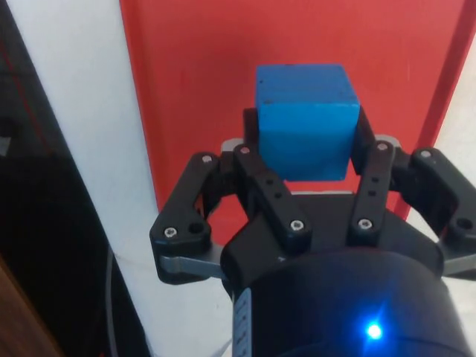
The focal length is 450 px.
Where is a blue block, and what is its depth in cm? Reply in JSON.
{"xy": [306, 120], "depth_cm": 19.4}
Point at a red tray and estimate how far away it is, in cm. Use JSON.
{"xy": [193, 81], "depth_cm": 38.9}
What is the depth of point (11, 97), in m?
1.398
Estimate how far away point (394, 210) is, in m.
0.473
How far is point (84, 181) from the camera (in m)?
0.490
